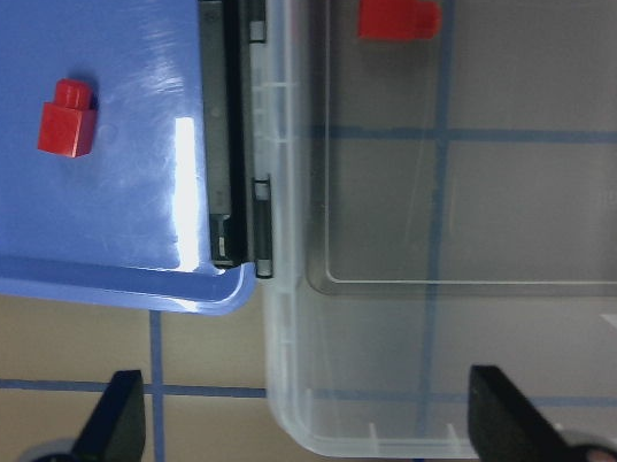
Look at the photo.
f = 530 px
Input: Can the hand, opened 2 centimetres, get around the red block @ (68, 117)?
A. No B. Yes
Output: A
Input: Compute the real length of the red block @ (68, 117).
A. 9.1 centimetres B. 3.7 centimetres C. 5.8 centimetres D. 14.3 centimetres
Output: C
